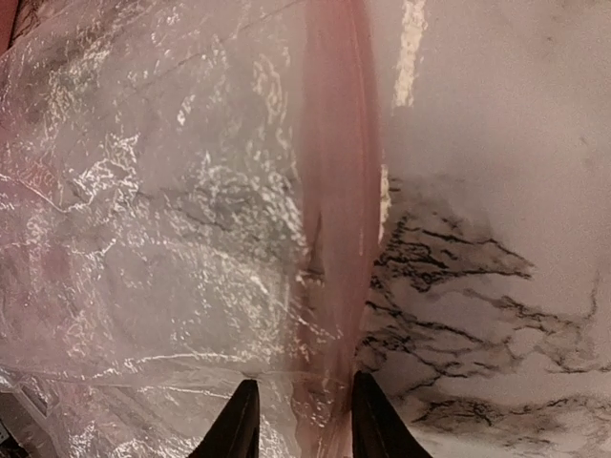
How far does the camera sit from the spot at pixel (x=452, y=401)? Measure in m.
About 0.085 m.
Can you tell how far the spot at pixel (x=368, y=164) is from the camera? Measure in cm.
About 8.0 cm.
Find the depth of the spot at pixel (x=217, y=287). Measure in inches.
About 4.1 in.
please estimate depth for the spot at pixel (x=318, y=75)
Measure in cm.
About 7.9 cm.
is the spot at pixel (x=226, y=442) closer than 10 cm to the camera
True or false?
True.
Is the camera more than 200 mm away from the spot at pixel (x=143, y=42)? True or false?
False.
